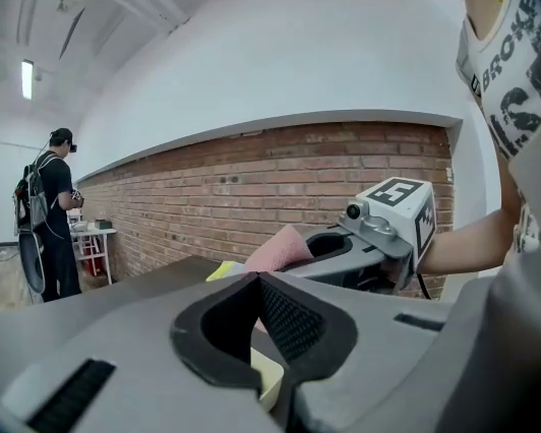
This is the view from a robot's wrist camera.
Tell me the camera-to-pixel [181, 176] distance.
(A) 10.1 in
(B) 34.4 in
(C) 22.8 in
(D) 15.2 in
(B)
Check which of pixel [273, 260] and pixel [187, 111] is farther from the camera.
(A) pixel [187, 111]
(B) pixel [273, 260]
(A)
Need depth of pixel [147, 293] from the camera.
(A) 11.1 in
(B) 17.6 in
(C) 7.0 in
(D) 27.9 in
(B)
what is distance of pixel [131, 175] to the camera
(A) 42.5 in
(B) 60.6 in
(A)
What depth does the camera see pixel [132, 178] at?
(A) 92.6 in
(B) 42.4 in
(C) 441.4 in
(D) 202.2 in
(B)
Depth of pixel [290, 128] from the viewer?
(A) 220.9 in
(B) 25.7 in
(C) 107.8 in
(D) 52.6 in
(B)
